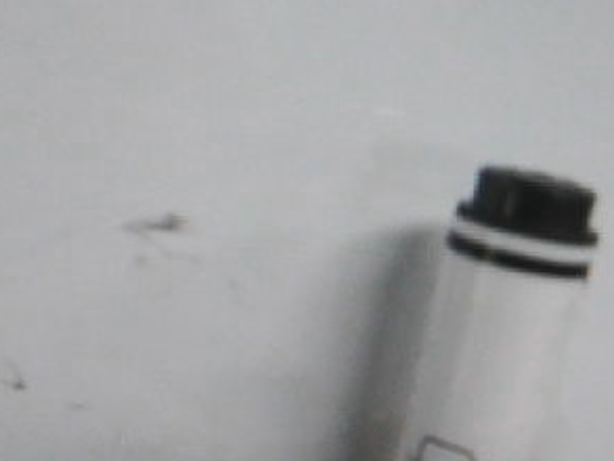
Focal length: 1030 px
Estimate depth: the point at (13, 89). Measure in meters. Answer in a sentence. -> The picture puts the point at (13, 89) at a depth of 0.109m.
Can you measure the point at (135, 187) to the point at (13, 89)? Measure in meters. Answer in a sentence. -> The direct distance between the point at (135, 187) and the point at (13, 89) works out to 0.015m.
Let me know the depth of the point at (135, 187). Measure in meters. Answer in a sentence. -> The depth at the point at (135, 187) is 0.114m.
